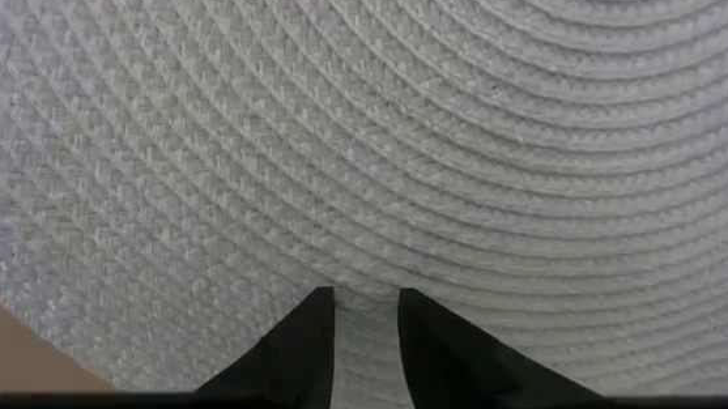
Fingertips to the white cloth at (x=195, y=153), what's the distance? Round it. roughly 6 cm
